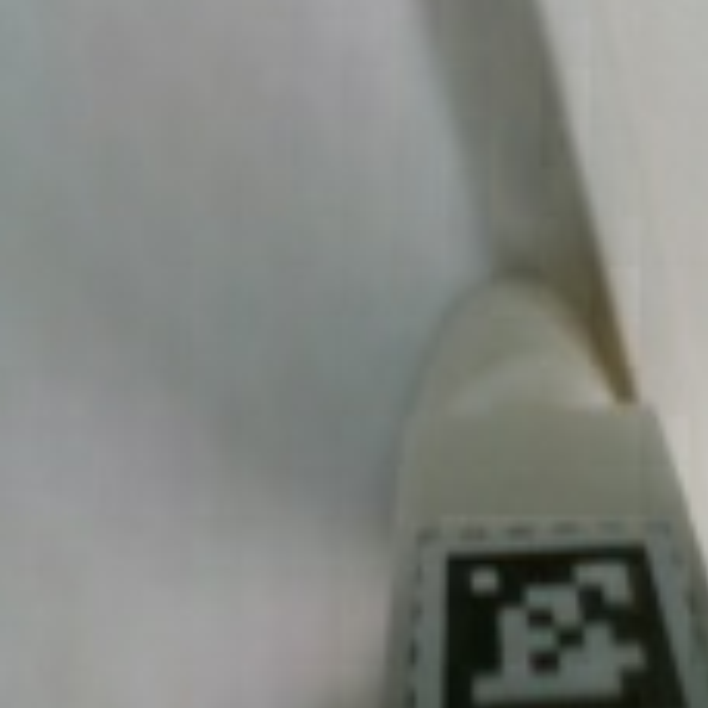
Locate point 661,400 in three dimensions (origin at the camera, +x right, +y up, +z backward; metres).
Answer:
(0.041, -0.003, -0.126)

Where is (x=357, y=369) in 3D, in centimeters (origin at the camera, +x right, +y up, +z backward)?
(0.1, -0.1, -15.6)

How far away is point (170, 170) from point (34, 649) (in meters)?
0.050

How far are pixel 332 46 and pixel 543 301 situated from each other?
0.038 metres

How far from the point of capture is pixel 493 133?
0.149 meters

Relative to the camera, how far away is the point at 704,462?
0.127 metres

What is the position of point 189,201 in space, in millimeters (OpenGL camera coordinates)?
(-24, 13, -154)

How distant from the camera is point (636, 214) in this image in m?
0.123

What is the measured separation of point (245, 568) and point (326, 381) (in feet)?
0.072

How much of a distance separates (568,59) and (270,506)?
6.6 cm

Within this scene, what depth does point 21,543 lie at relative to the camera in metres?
0.164

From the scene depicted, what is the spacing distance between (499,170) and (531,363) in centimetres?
2.6

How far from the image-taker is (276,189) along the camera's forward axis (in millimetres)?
153

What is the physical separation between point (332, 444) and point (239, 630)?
0.024m

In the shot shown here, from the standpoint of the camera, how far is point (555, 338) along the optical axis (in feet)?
0.448

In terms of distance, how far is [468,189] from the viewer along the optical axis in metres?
0.150

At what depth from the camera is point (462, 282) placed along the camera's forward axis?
15.3 cm

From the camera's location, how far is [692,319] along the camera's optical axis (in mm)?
124
